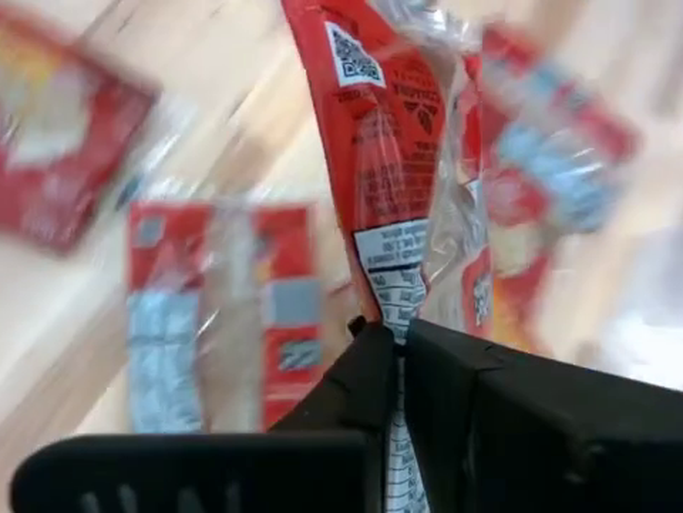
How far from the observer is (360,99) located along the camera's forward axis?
0.104 meters

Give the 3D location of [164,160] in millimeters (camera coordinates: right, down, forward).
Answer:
(-119, -64, 311)

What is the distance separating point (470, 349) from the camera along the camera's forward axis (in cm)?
7.8

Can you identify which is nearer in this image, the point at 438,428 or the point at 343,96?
the point at 438,428

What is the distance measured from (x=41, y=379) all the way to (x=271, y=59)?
26.5 cm

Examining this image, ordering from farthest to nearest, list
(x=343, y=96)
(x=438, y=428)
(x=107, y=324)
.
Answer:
1. (x=107, y=324)
2. (x=343, y=96)
3. (x=438, y=428)

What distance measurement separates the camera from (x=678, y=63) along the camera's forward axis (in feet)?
1.493

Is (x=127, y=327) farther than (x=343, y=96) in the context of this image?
Yes

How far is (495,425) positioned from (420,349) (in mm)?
27

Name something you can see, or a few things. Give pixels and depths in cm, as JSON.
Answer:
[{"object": "popcorn bag", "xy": [392, 170], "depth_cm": 10.3}]

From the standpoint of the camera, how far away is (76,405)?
0.271 m

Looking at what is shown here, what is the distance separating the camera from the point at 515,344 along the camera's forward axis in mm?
341

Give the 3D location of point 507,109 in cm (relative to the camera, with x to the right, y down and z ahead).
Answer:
(13.6, -12.1, 37.6)

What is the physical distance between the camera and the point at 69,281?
11.07 inches

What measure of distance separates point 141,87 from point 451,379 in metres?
0.299

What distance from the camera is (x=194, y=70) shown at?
1.090 ft

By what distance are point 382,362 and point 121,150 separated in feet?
0.890

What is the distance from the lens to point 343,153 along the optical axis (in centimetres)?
10.5
